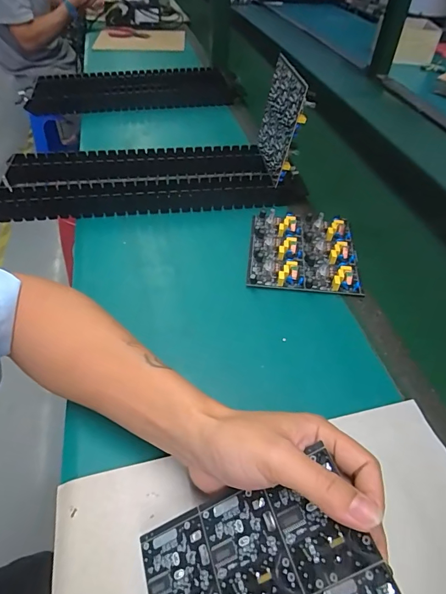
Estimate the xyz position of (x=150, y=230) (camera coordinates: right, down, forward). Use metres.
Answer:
(-0.099, -0.090, 0.530)

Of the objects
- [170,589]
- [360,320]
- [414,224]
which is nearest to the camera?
[170,589]

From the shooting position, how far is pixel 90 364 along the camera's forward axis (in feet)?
1.013

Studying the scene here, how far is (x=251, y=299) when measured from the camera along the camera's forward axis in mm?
438

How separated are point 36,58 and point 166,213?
1.354 m

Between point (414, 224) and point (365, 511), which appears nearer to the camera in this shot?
point (365, 511)

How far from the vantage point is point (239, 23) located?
4.641 feet

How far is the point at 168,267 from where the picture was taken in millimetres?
475

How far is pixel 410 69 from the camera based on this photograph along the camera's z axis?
1.064 m

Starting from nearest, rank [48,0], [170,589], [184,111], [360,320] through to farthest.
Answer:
[170,589] < [360,320] < [184,111] < [48,0]

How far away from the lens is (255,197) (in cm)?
54.9

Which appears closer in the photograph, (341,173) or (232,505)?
(232,505)

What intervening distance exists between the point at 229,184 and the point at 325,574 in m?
0.470

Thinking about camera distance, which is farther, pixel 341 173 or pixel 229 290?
pixel 341 173

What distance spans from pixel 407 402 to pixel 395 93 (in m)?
0.862

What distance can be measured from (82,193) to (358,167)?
463mm

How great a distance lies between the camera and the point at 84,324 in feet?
1.070

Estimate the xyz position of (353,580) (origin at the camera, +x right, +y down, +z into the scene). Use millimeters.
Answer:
(69, 150, 200)

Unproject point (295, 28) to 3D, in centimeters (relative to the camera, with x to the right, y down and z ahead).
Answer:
(25.0, -92.9, 134.7)

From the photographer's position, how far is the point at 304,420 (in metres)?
0.254

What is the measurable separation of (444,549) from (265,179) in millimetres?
474

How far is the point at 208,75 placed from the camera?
878mm

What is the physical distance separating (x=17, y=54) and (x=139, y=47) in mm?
600
